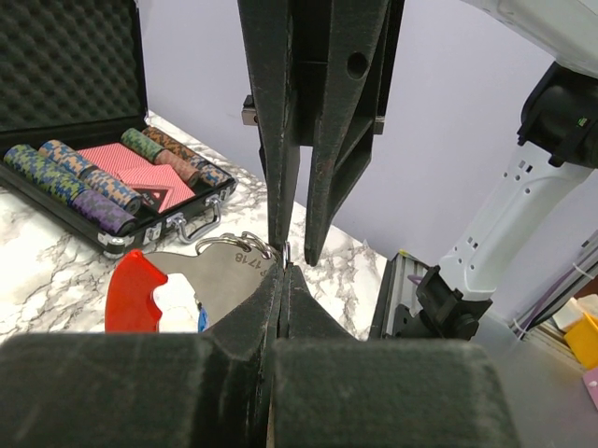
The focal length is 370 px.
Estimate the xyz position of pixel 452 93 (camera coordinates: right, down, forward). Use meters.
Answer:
(0.280, -0.249, 0.672)

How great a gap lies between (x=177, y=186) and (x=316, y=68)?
45.3cm

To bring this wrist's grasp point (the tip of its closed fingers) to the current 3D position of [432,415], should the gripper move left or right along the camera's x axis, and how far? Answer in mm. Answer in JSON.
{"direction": "right", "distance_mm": 17}

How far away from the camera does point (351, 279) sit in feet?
2.135

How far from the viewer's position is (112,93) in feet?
2.004

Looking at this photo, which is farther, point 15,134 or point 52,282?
point 15,134

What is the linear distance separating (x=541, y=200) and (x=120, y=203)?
1.608 feet

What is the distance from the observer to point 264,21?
13.6 centimetres

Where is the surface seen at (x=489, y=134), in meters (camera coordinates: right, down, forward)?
(0.351, -0.175, 0.680)

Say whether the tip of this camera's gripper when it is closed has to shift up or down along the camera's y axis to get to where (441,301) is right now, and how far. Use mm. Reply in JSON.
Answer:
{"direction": "down", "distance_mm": 76}

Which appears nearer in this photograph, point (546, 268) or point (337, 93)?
point (337, 93)

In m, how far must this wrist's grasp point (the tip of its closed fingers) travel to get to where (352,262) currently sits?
0.560

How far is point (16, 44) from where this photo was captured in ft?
1.503

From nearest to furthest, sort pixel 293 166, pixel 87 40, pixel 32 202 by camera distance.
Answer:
pixel 293 166 → pixel 32 202 → pixel 87 40

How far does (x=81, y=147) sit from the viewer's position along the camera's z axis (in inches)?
21.39

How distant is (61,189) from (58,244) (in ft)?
0.218

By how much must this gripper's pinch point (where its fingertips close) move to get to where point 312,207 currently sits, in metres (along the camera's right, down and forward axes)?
(0.011, -0.027, -0.002)

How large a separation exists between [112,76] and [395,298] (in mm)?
620

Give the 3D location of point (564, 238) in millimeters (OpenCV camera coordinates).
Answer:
(504, 19, 693)

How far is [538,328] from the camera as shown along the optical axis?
0.849 m

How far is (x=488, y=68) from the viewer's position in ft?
2.090

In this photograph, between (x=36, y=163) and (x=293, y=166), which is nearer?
(x=293, y=166)

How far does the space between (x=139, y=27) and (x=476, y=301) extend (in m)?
0.686

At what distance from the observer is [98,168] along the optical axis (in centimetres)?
48.4

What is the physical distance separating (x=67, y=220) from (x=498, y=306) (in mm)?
805

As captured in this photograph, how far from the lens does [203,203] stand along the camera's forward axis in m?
0.566

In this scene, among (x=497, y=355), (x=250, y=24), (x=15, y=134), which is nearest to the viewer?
(x=250, y=24)
